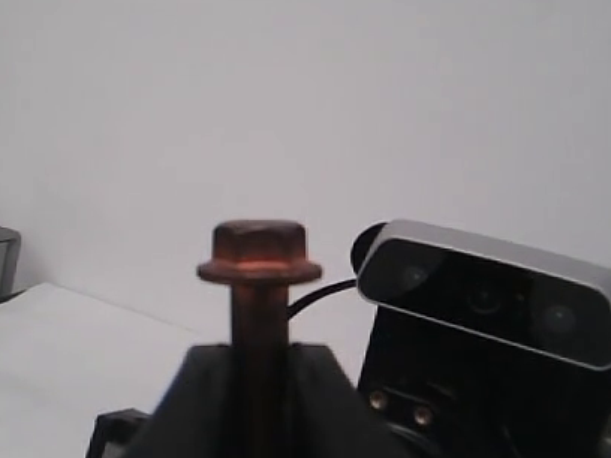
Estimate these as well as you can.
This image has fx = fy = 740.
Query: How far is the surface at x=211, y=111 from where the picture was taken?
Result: 83.2 cm
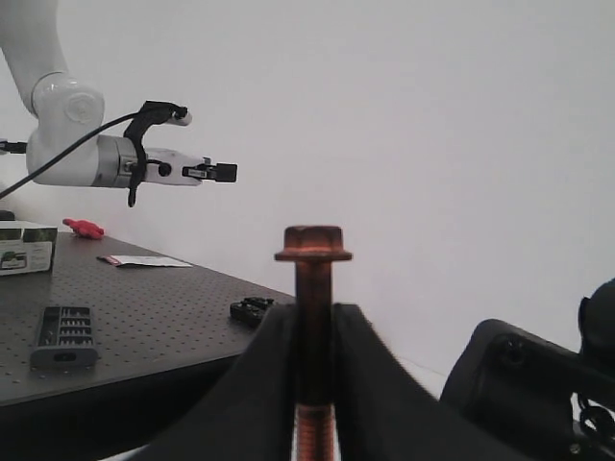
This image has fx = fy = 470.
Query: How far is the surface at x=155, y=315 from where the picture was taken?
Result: 80.4 cm
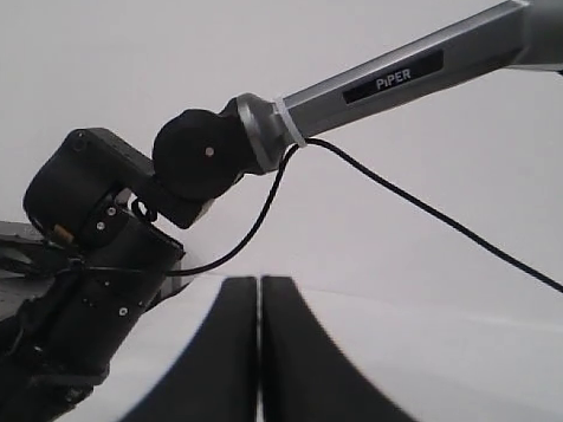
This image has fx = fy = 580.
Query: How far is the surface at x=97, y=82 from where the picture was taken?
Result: 98.4 cm
